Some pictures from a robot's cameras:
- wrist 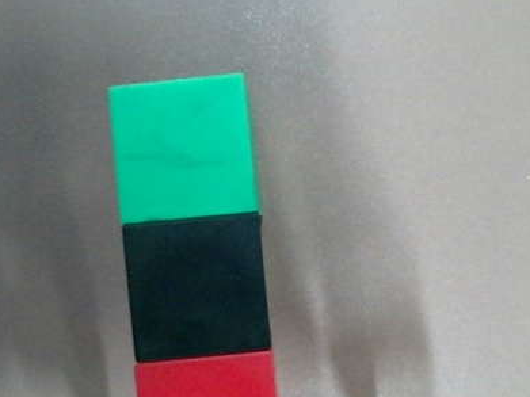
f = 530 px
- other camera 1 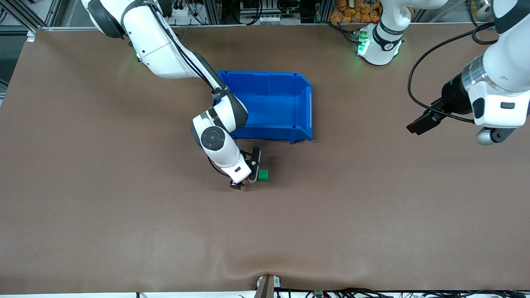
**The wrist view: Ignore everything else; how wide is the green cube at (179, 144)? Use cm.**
3.4 cm.

